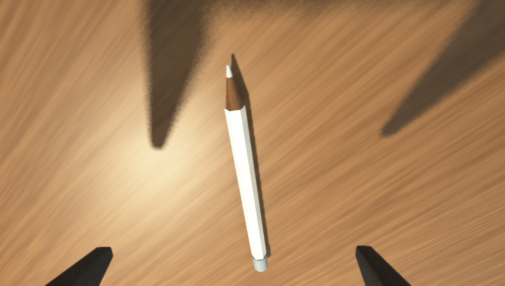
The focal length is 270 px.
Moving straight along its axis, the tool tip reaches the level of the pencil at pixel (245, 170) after 2.8cm.
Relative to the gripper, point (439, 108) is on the right.
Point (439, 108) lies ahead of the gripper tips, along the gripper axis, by 3.4cm.
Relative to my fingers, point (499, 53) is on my right.
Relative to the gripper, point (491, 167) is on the right.
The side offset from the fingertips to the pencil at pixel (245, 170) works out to 0.4cm to the right.
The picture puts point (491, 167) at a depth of 12.9cm.
